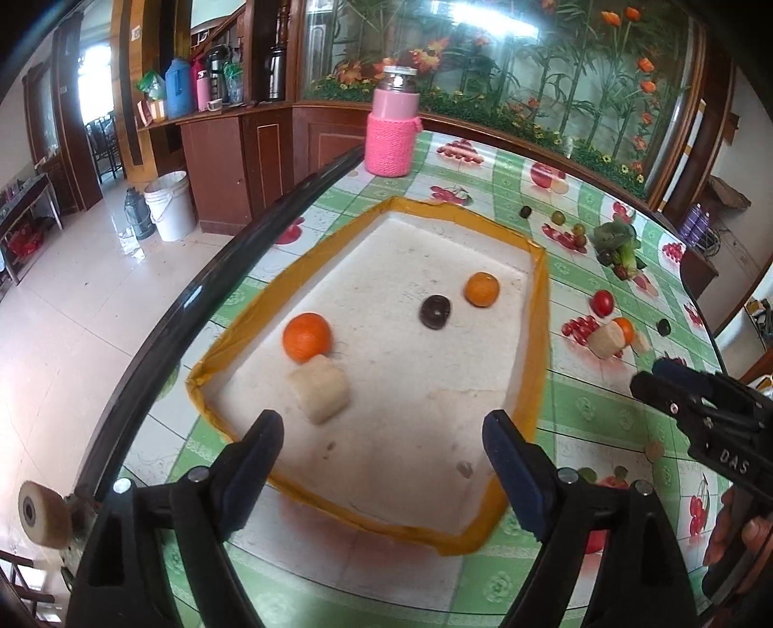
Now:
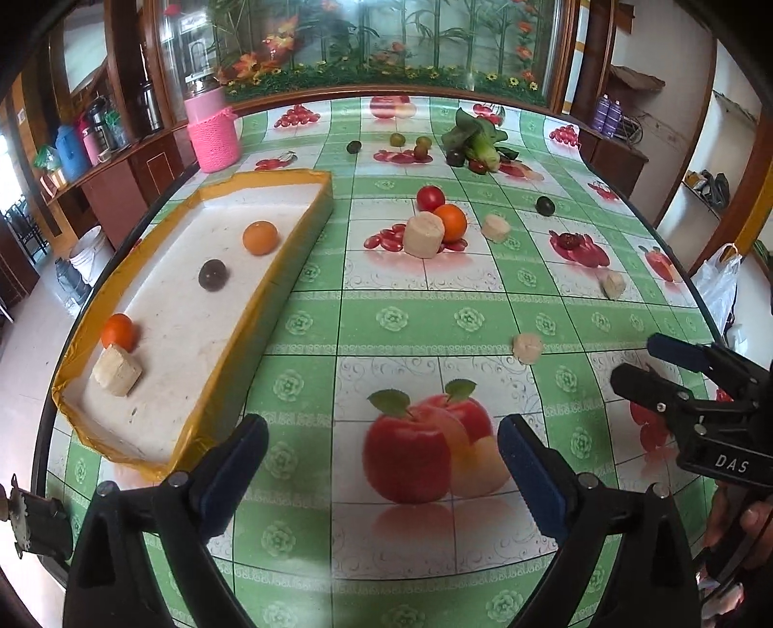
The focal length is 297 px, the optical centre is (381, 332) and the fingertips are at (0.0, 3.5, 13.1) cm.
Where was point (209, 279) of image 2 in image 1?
[437, 316]
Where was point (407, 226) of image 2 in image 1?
[596, 327]
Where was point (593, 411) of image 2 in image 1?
[674, 502]
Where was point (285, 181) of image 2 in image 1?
[497, 235]
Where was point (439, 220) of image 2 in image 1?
[621, 332]
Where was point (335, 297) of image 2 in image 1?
[547, 376]
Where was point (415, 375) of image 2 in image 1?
[599, 459]
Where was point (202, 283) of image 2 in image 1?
[423, 315]
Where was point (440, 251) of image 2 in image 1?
[611, 356]
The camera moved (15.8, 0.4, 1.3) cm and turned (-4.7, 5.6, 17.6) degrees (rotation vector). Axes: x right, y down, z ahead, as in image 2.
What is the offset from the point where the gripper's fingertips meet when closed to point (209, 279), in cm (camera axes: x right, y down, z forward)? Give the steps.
In image 1: (437, 316)
Lens distortion: too large to triangulate
Depth by eye ≈ 21.6 cm
Right of the camera ≈ -14.4 cm
Down from the camera ≈ -4.5 cm
Offset = (right, down, depth) − fingertips = (-14.4, -4.5, 21.6) − (0.0, 3.5, 13.1) = (-14.4, -8.0, 8.5) cm
Is that point where the fingertips would close? no
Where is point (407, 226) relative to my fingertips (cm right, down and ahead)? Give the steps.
In image 1: (596, 327)
Lens distortion: too large to triangulate
Depth by eye ≈ 23.3 cm
Right of the camera ≈ 2.1 cm
Down from the camera ≈ -8.7 cm
Offset = (right, down, depth) − fingertips = (2.1, -8.7, 23.3) − (0.0, 3.5, 13.1) = (2.1, -12.2, 10.2) cm
Is that point where the fingertips would close? no
